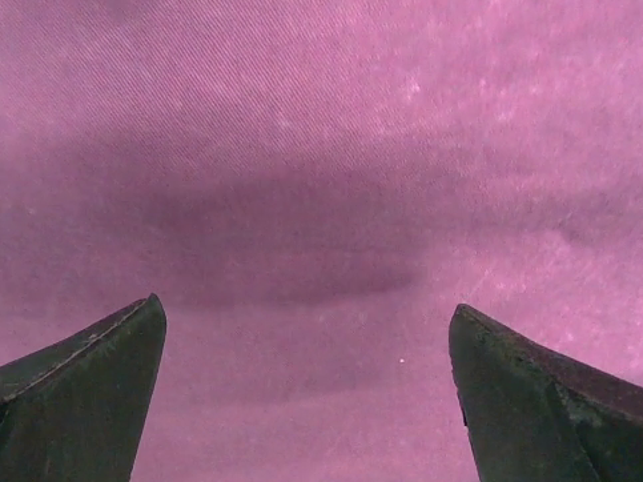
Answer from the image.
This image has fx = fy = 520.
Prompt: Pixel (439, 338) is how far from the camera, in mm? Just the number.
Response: 179

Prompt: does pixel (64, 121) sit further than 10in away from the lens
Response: Nope

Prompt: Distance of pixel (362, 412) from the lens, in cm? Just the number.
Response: 19.8

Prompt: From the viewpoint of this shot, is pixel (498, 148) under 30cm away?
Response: Yep

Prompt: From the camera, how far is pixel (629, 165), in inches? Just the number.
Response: 5.7

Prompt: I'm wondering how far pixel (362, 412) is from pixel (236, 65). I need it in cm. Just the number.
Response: 13.5

